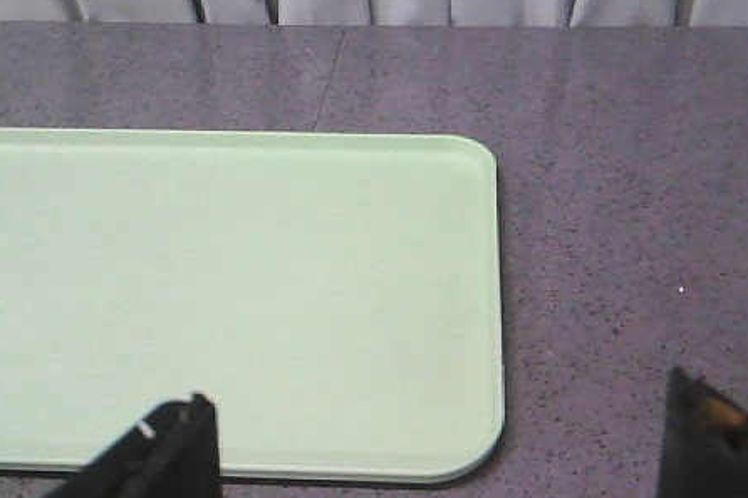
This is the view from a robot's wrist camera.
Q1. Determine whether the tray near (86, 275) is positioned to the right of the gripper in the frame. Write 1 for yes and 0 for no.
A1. 0

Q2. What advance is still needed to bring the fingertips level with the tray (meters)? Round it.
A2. 0.32

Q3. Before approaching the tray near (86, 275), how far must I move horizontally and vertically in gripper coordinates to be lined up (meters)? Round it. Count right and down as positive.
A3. (-0.19, 0.11)

